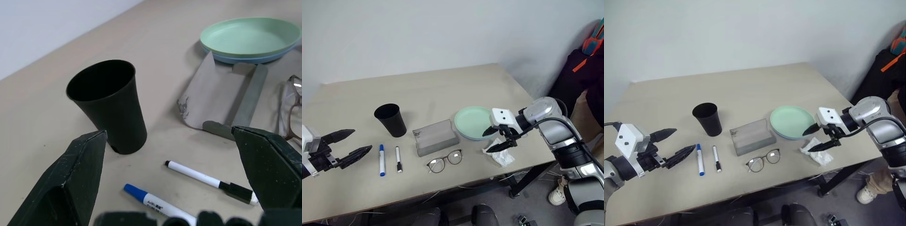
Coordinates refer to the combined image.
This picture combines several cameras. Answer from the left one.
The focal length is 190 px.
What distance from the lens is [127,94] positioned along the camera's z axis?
0.19 meters

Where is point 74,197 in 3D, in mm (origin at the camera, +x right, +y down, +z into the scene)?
(-26, 28, 63)

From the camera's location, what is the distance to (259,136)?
3.16 inches

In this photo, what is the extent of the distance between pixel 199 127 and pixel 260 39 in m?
0.27

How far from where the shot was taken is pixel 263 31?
39.9cm

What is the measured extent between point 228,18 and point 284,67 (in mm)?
261

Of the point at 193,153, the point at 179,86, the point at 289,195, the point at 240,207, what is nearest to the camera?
the point at 289,195

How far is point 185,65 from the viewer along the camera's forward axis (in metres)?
0.39

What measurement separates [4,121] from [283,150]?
454 millimetres

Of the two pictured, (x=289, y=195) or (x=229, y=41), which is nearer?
(x=289, y=195)

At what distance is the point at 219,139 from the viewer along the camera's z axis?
0.798 feet

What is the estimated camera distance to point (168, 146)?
0.25 metres

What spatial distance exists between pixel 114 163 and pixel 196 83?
0.533 feet

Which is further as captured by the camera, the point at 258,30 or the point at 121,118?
the point at 258,30

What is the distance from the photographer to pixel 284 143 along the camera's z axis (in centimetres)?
7.3

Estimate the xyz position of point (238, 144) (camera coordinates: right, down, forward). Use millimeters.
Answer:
(47, 16, 100)

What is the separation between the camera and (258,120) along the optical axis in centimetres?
25.1
